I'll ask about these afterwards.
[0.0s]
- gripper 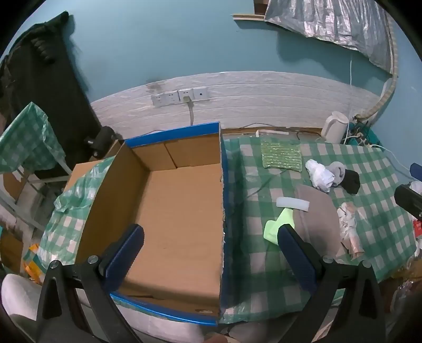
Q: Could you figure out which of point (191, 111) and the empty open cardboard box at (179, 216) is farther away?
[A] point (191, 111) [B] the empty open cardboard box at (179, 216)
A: [A] point (191, 111)
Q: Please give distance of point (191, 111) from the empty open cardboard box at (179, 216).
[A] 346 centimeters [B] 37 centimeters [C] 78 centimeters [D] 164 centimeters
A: [C] 78 centimeters
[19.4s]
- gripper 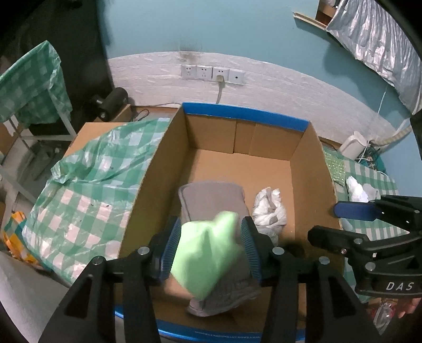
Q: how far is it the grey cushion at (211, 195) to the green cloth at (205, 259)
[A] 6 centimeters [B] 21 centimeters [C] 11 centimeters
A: [C] 11 centimeters
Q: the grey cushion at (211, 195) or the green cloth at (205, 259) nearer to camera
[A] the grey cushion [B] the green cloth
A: [B] the green cloth
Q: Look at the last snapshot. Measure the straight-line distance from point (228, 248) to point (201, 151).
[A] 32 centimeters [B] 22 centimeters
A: [B] 22 centimeters
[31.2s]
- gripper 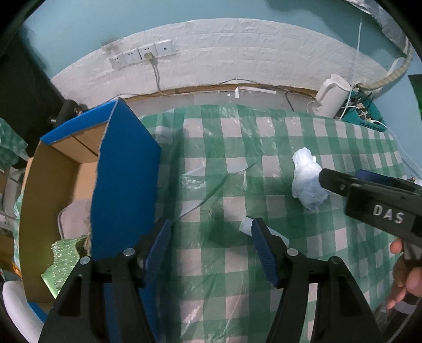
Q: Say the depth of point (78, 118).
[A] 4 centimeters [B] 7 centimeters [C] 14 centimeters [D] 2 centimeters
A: [C] 14 centimeters
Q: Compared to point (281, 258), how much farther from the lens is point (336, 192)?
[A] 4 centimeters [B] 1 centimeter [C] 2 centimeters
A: [A] 4 centimeters
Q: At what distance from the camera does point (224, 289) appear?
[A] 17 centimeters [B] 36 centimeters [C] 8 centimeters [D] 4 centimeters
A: [A] 17 centimeters
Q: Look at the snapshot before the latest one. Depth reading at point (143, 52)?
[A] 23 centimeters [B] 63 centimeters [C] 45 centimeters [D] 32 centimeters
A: [B] 63 centimeters
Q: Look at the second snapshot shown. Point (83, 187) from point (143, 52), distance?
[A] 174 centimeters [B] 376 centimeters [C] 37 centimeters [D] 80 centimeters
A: [D] 80 centimeters
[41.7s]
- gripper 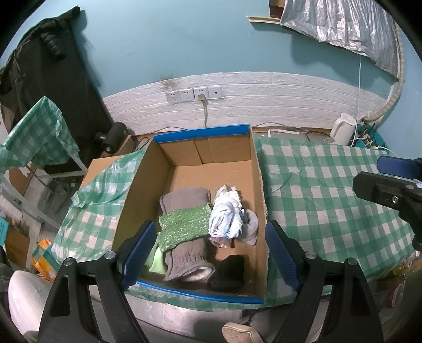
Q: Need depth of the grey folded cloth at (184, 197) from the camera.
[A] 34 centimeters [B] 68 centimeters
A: [A] 34 centimeters
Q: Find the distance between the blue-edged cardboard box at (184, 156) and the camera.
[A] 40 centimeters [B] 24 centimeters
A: [A] 40 centimeters
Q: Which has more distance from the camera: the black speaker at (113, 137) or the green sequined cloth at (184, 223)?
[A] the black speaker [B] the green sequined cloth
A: [A] the black speaker
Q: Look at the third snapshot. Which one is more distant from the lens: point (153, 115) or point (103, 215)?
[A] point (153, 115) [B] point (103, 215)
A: [A] point (153, 115)
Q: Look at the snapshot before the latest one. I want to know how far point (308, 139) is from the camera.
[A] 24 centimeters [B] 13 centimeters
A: [A] 24 centimeters
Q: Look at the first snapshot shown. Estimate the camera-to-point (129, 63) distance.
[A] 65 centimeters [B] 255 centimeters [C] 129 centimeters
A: [A] 65 centimeters
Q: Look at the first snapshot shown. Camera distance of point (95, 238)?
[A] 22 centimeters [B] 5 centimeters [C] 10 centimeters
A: [A] 22 centimeters
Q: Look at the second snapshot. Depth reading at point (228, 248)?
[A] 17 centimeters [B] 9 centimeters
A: [A] 17 centimeters
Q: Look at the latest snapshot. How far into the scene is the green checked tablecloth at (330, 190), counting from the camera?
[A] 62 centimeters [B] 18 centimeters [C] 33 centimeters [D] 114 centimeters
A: [C] 33 centimeters
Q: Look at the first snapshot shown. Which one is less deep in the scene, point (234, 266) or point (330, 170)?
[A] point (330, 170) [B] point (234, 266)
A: [B] point (234, 266)
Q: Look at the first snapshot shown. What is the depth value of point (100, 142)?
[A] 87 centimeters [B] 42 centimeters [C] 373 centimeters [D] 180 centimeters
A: [A] 87 centimeters
